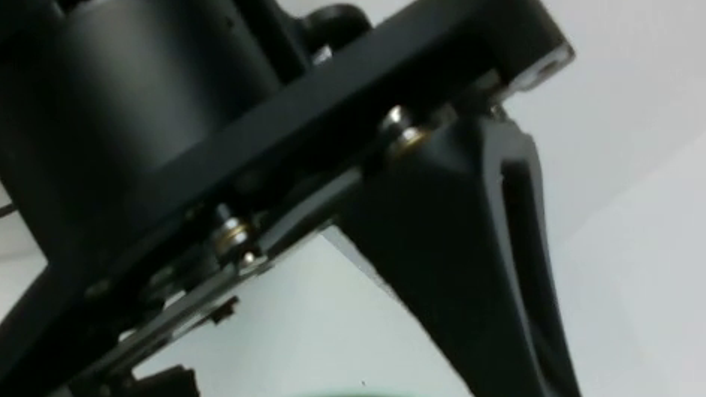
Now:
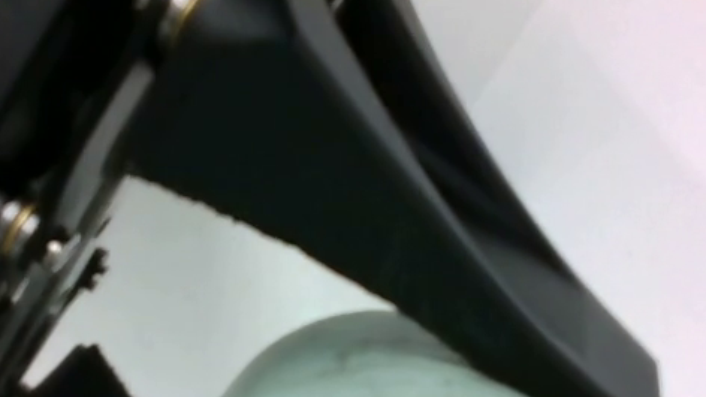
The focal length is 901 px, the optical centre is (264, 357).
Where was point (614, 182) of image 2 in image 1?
[618, 388]
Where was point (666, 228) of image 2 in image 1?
out of view
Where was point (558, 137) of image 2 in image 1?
[580, 333]
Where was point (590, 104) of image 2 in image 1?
[617, 314]
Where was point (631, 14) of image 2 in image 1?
[676, 249]
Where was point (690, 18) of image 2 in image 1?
out of view
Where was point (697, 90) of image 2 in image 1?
out of view
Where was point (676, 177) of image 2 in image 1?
out of view
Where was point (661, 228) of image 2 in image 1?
out of view
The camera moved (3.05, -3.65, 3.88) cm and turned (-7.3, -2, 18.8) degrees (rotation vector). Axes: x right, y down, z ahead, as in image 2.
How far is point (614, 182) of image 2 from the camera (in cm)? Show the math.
Match in image 1: (618, 388)
Lens distortion: small
Without the rotation = (618, 388) rotated by (7.3, 2, -18.8) degrees = (631, 150)
Disparity in y = 150 - 182 = -32 px
Pixels from centre = 150 - 357 = -207 px
Depth = (focal length * move down - pixels from centre * move ahead) / disparity = (901 * (-3.65) - (-207) * 3.88) / (-32) = (-3288.65 - (-803.16)) / (-32) = -2485.49 / (-32) = 77.7 cm
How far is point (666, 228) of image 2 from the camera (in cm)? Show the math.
Match in image 1: out of view, so can't triangulate
Depth ~ 75.5 cm
